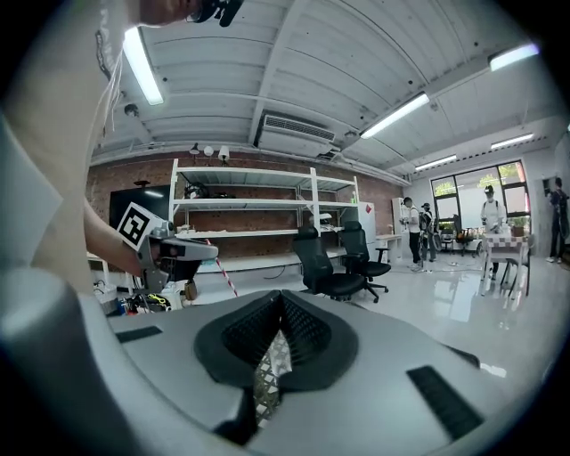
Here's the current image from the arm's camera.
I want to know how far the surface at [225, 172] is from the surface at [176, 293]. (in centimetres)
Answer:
~161.4 centimetres
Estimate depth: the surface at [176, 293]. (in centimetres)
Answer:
Roughly 117.5 centimetres.
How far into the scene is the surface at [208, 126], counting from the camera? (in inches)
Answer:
The depth is 73.2 inches.
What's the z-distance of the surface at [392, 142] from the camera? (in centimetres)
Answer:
Somewhere near 226.9 centimetres.
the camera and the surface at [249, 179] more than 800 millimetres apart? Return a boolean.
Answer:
True
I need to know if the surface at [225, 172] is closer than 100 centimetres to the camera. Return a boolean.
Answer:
False
